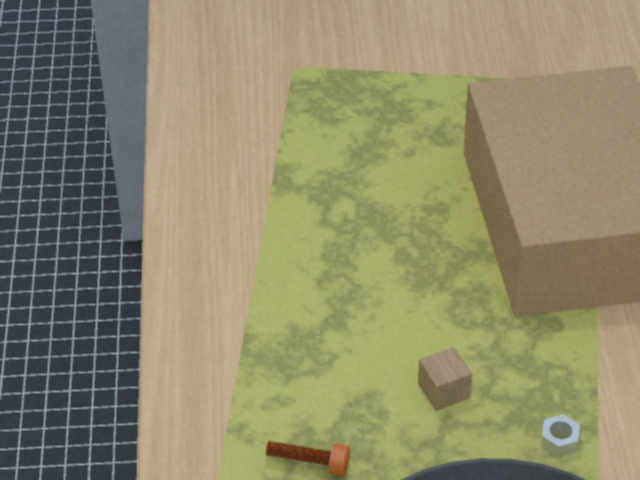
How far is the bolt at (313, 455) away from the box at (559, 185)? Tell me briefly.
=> Roughly 29 centimeters.
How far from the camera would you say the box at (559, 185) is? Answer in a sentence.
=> The camera is 130 centimeters from the box at (559, 185).
